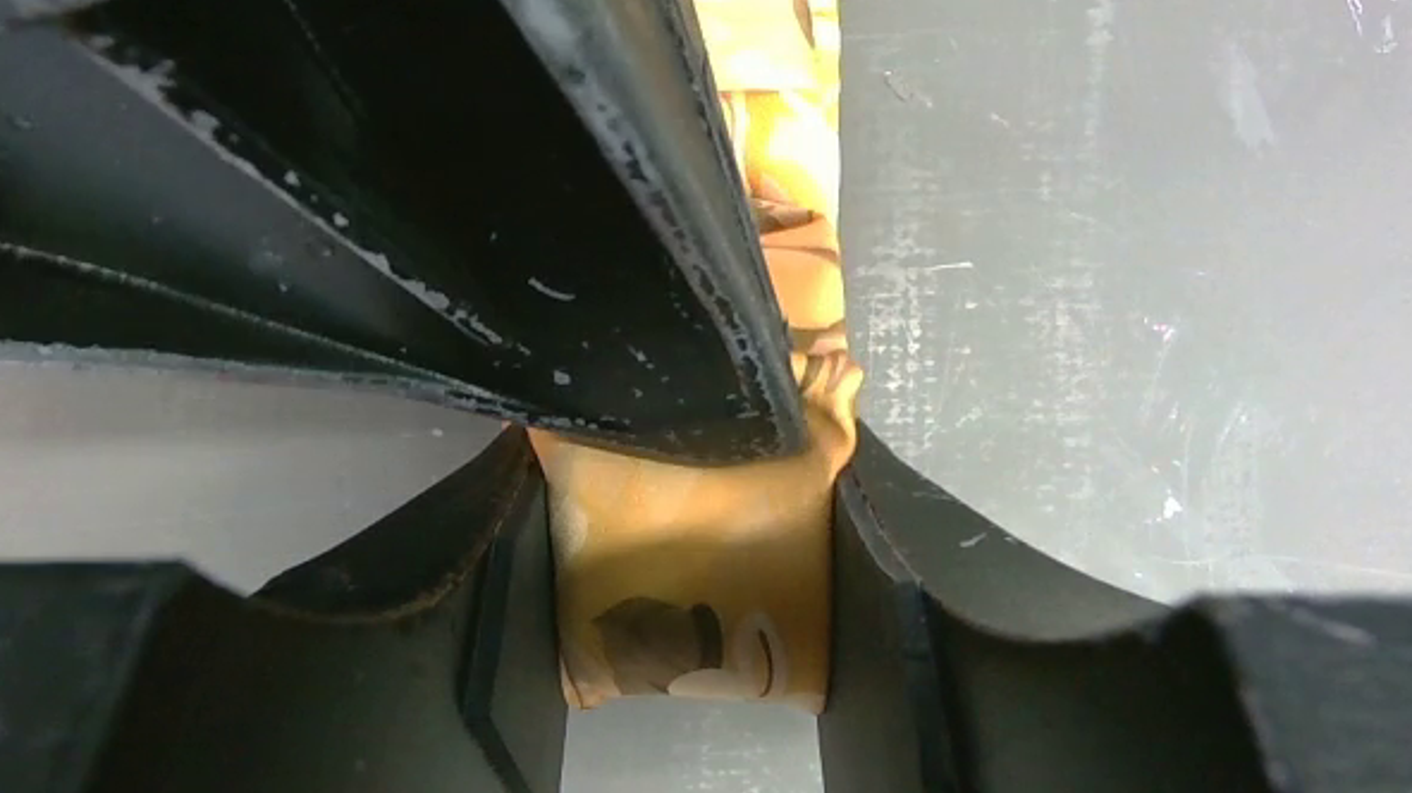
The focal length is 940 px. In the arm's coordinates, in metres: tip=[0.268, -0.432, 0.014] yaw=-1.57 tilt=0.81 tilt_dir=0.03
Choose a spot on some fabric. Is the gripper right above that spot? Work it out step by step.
Fabric: at (691, 569)
Going straight down, the gripper lands at: (691, 405)
Error right in the picture ≈ 0.002 m
Error up in the picture ≈ -0.012 m
Picture right, in the arm's axes = (cos(yaw), sin(yaw)) = (cos(-1.57), sin(-1.57)) = (0.001, -1.000)
Picture up, in the arm's axes = (-sin(yaw), cos(yaw)) = (1.000, 0.001)
Move = error right · picture right + error up · picture up = 0.002 · (0.001, -1.000) + (-0.012) · (1.000, 0.001) = (-0.012, -0.002) m
New position = tip + move = (0.268, -0.432) + (-0.012, -0.002) = (0.256, -0.434) m
Length of the move = √((-0.012)² + (-0.002)²) = 0.012 m
Lined up (within 0.02 m)? 0.012 < 0.02, so yes
